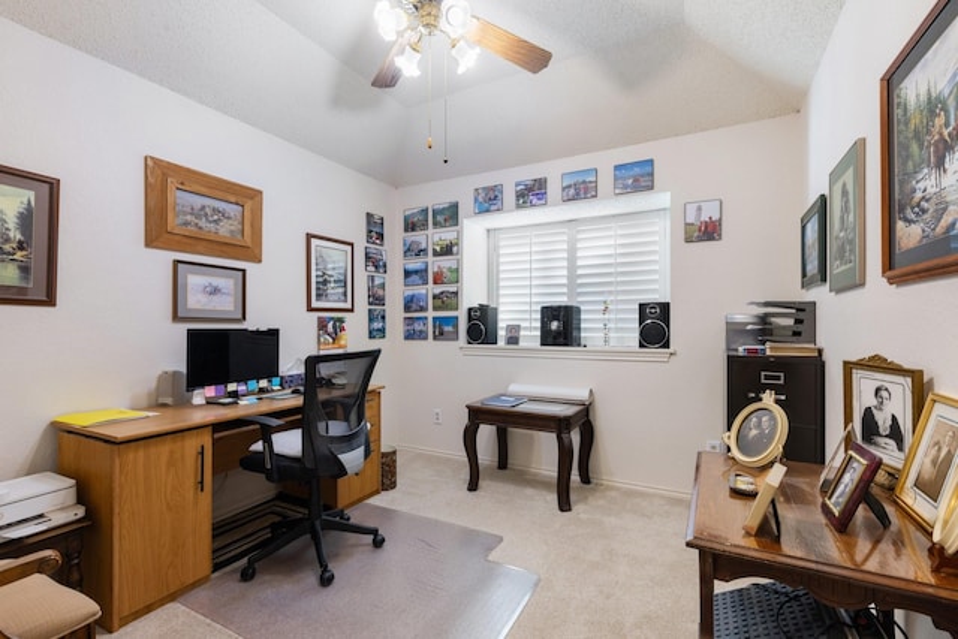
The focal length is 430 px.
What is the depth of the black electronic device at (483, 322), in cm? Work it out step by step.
Edges: (481, 303), (481, 344)
True span ≈ 36.6 cm
Span in the image = 344 - 303 = 41 px
Depth = focal length × true span / span in the image = 430 × 36.6 / 41 = 383.9 cm
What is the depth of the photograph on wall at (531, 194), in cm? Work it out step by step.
Edges: (514, 192), (547, 192)
True span ≈ 27.4 cm
Span in the image = 547 - 514 = 33 px
Depth = focal length × true span / span in the image = 430 × 27.4 / 33 = 357.0 cm
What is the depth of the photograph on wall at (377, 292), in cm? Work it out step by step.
Edges: (376, 274), (376, 306)
True span ≈ 29.6 cm
Span in the image = 306 - 274 = 32 px
Depth = focal length × true span / span in the image = 430 × 29.6 / 32 = 397.8 cm
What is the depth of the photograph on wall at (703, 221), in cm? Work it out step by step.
Edges: (702, 200), (702, 242)
True span ≈ 28.7 cm
Span in the image = 242 - 200 = 42 px
Depth = focal length × true span / span in the image = 430 × 28.7 / 42 = 293.8 cm
